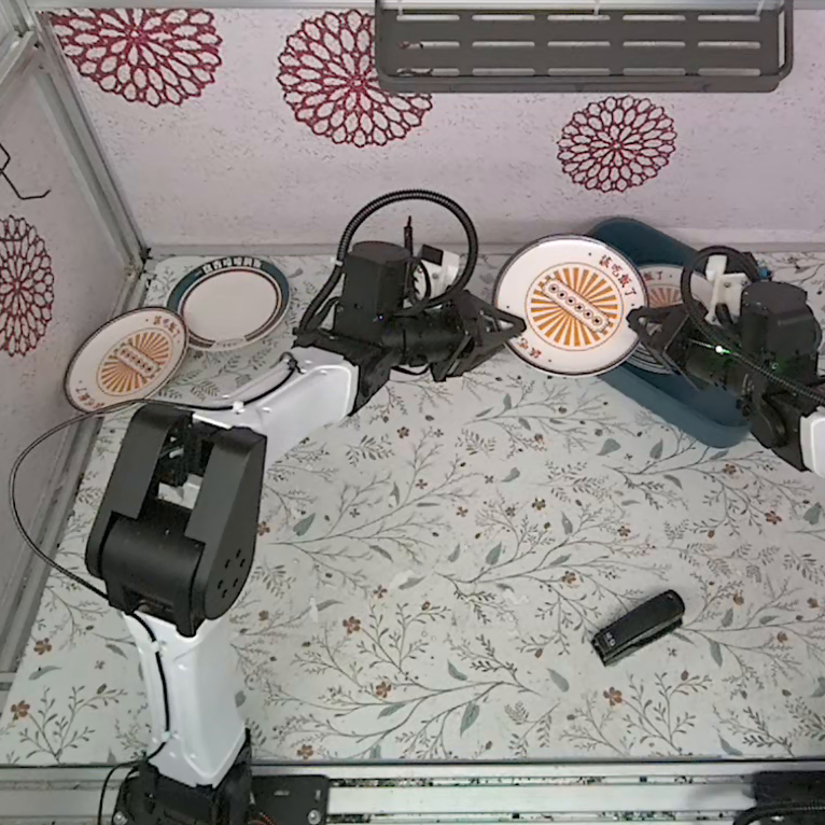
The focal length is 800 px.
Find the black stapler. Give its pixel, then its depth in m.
(663, 614), 0.848 m
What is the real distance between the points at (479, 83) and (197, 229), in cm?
56.0
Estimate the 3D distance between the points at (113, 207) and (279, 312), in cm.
30.7
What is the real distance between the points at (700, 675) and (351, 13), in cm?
86.3
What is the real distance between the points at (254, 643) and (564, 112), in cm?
77.9
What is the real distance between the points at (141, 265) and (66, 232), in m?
0.19
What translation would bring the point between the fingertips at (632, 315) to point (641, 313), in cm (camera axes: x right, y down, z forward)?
0.7, -0.1, -1.4
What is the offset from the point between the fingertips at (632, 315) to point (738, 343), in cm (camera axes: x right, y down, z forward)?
7.0, 2.9, -15.7
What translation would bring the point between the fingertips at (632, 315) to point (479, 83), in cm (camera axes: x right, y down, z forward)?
-17.5, -27.4, 2.8
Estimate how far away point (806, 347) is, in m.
0.72
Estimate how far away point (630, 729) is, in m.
0.81
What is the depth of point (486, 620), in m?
0.88
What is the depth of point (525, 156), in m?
1.17
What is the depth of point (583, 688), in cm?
83.3
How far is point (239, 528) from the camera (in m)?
0.53
